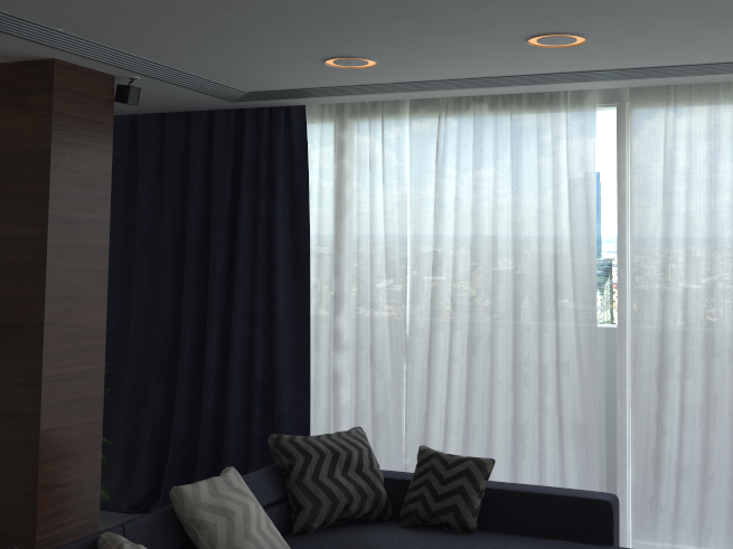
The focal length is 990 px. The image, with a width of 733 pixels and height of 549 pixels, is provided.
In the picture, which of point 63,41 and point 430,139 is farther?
point 430,139

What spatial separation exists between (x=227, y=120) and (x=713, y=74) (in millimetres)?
2964

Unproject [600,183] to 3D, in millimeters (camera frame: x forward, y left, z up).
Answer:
(5457, -1304, 505)

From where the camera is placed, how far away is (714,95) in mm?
5039

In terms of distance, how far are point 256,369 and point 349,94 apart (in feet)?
5.87

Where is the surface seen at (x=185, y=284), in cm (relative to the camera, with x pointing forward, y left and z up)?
(628, 114, -6)

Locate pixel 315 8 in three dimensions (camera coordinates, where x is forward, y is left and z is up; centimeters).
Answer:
(369, 20, 101)

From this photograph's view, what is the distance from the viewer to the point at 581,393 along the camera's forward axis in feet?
17.7

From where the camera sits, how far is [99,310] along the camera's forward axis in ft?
16.6

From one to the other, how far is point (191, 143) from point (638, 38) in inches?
124

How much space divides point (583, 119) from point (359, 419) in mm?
2178

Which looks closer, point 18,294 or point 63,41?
point 63,41

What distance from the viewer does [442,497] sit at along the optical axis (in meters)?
4.85

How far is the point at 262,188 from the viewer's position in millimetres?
6099

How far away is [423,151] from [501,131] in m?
0.48

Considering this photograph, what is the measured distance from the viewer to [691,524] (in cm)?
516

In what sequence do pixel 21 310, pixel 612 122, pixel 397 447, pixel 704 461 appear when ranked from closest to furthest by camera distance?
pixel 21 310 → pixel 704 461 → pixel 612 122 → pixel 397 447

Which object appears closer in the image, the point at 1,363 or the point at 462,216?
the point at 1,363

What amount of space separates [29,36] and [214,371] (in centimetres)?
261

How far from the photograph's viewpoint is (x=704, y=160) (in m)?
5.11

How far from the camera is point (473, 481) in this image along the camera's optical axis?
487cm

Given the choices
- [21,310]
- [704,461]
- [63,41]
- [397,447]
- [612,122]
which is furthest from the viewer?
[397,447]

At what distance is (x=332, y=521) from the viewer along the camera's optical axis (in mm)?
4845
